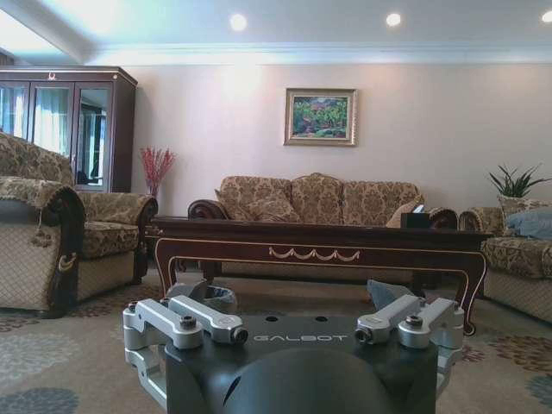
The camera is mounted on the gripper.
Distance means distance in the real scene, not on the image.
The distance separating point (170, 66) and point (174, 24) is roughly 0.53 meters.
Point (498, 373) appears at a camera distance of 1.23 meters.
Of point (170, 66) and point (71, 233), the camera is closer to point (71, 233).
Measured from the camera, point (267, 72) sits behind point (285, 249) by 2.15 meters.
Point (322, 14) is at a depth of 3.28 meters.
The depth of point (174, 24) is 3.57 meters.
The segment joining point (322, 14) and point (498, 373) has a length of 3.26 meters.
